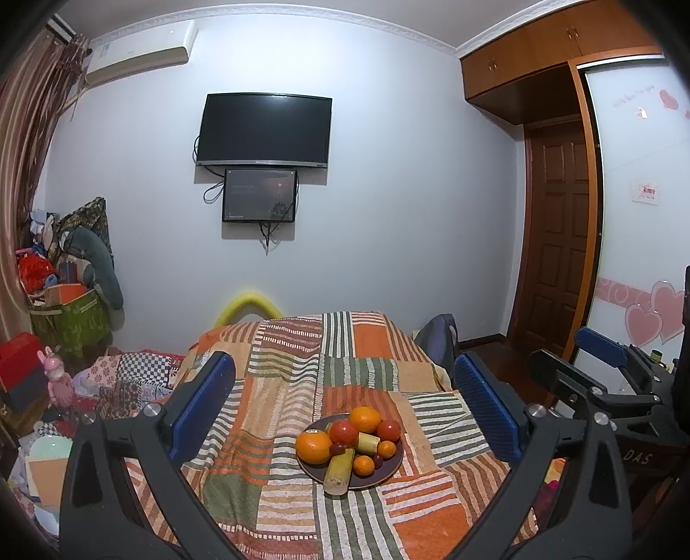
<question>Depth of the spot at (446, 258) from the viewer? Round it.</question>
<answer>179 centimeters</answer>
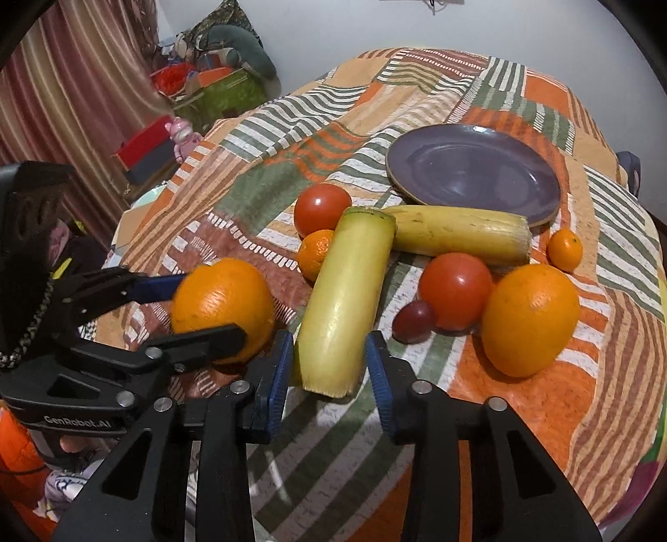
<question>Depth of the spot at (457, 343) from the viewer? Round it.</question>
<answer>13 centimeters</answer>
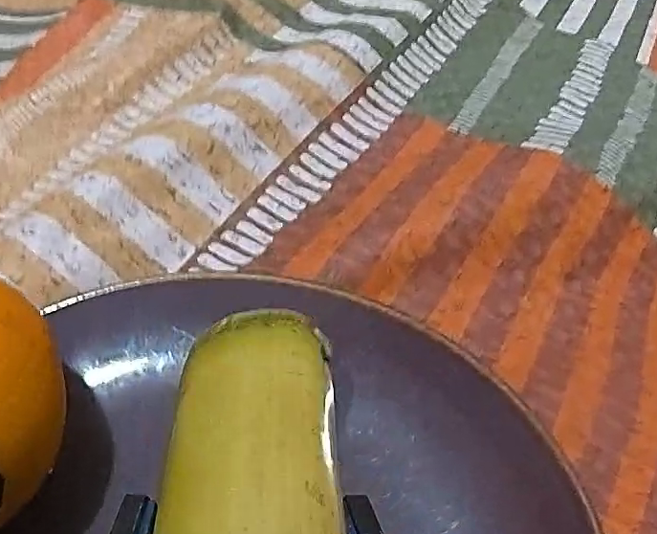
<question>Depth of the spot at (31, 192) from the viewer? Round it.</question>
<answer>21 centimeters</answer>
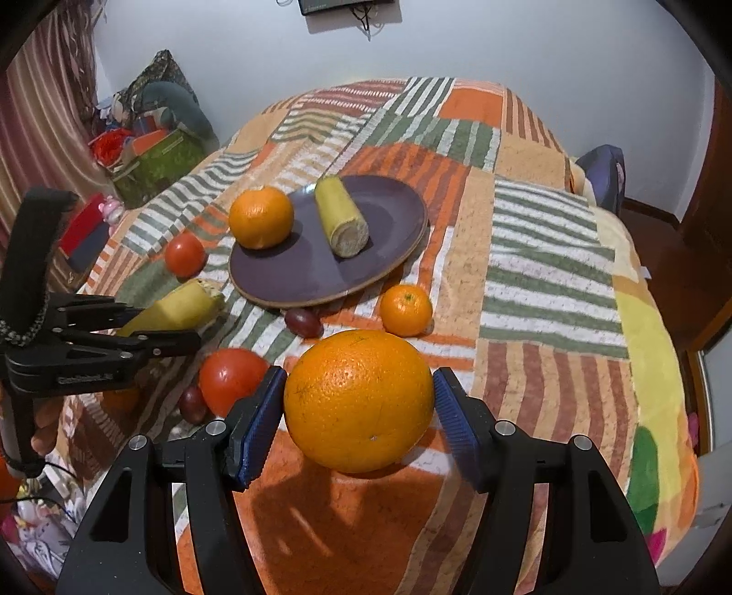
<question>Depth of the spot at (243, 312) from the viewer? Round it.</question>
<answer>22 centimeters</answer>
